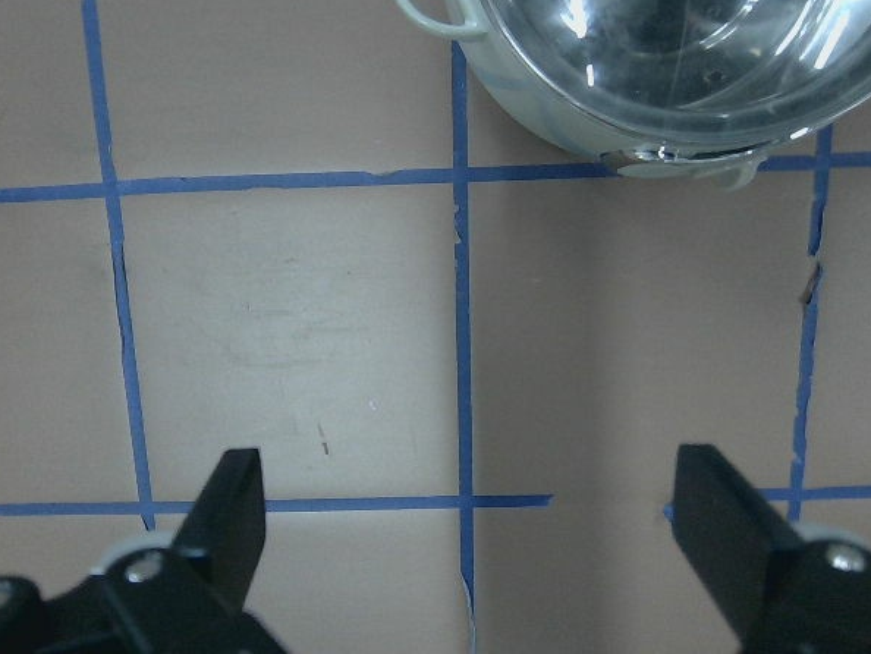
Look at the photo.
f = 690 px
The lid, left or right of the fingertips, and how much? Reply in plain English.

The lateral move that lines the hand up with the lid is 14.0cm to the right.

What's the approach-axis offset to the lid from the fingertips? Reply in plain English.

In the pointing direction, the distance still to close between the jaws and the lid is 26.6cm.

